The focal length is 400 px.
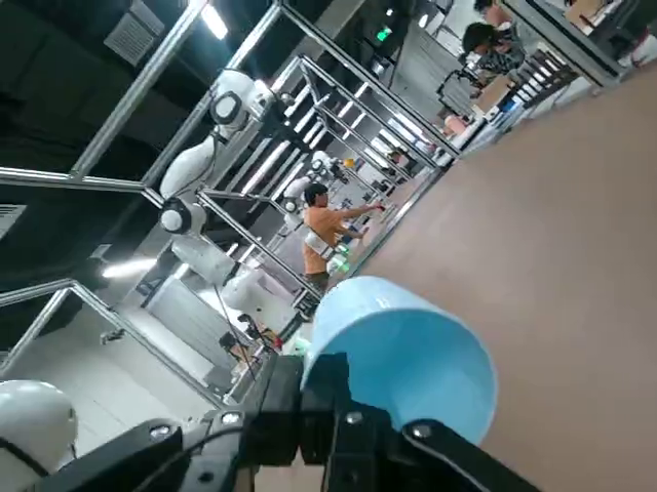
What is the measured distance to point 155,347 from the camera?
219.0 cm

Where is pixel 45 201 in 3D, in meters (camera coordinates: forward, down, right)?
(3.607, -0.449, -2.622)

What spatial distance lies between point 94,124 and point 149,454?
4115 millimetres

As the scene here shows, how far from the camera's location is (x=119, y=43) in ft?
9.86

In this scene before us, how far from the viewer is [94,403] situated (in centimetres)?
457.7

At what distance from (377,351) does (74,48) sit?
3537mm

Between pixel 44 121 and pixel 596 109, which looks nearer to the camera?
pixel 596 109

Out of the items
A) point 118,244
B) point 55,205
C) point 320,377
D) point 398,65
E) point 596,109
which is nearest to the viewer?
point 320,377

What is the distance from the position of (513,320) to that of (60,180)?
66.45 inches

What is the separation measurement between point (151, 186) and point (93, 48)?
1641mm

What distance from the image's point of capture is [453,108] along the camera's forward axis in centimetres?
409.0

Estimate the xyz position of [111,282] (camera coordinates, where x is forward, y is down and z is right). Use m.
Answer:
(5.499, 0.449, -3.069)

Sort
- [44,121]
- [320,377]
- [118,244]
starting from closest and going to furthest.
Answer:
1. [320,377]
2. [44,121]
3. [118,244]

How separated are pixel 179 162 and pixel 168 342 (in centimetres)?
469.1

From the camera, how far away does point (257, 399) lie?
0.12 m

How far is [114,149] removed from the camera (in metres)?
3.92

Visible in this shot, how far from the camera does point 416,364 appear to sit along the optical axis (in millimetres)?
194

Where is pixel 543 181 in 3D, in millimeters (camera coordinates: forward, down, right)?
(712, -124, 382)

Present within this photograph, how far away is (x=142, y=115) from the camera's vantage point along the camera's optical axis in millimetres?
3913

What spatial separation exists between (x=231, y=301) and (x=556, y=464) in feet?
3.69

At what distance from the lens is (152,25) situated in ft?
10.26

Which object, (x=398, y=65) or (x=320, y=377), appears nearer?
(x=320, y=377)

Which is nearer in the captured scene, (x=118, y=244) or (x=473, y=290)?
(x=473, y=290)
